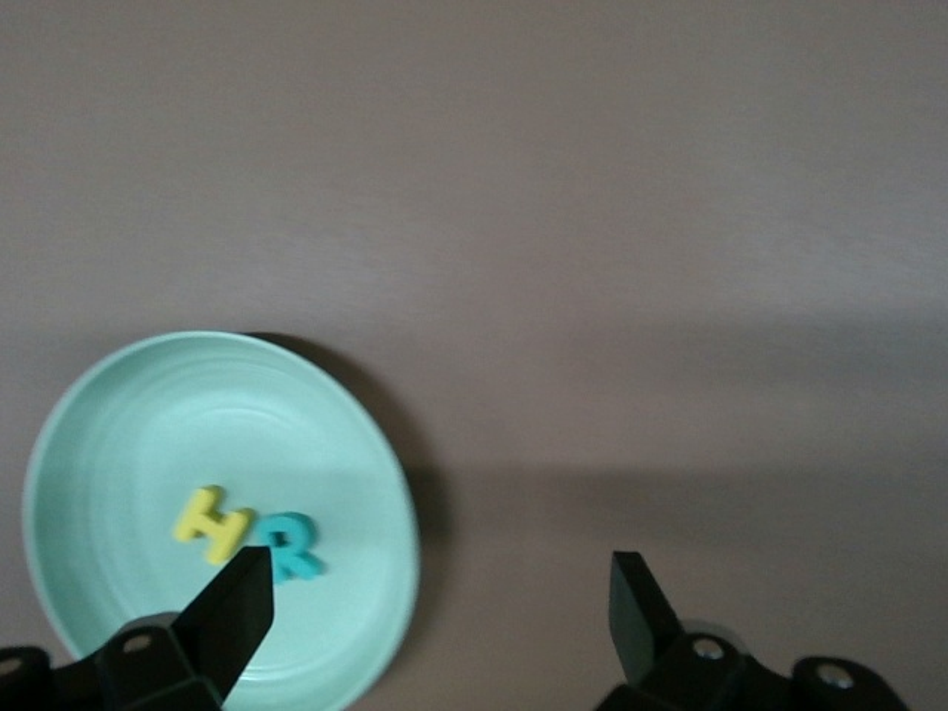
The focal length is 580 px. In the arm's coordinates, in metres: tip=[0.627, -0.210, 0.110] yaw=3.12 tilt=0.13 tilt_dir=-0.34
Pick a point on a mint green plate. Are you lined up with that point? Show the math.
Mint green plate: at (179, 414)
Going straight down, the gripper lands at: (487, 478)
Error right in the image ≈ -0.158 m
Error up in the image ≈ 0.032 m
Image right, in the arm's axes = (cos(yaw), sin(yaw)) = (cos(3.12), sin(3.12)) = (-1.000, 0.022)
Image up, in the arm's axes = (-sin(yaw), cos(yaw)) = (-0.022, -1.000)
Move = error right · image right + error up · image up = -0.158 · (-1.000, 0.022) + 0.032 · (-0.022, -1.000) = (0.157, -0.035) m
Target = tip + move = (0.627, -0.210) + (0.157, -0.035) = (0.784, -0.245) m
Distance to move = √(0.157² + (-0.035)²) = 0.161 m
Lined up (within 0.02 m)? 0.161 ≥ 0.02, so no
